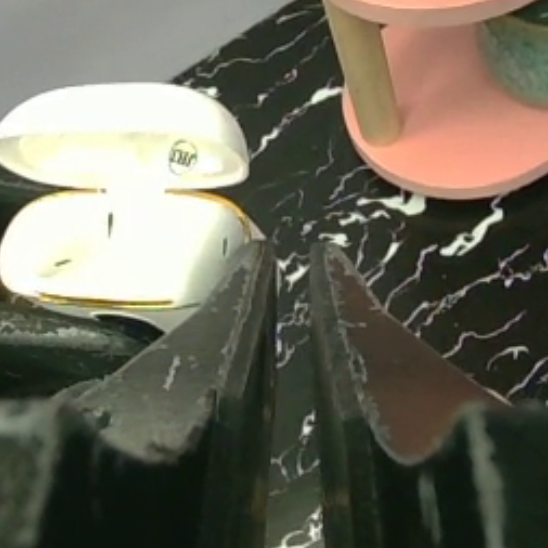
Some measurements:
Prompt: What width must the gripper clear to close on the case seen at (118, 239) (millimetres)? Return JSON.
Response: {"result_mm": 43}

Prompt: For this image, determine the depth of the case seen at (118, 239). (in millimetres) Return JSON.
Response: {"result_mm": 159}

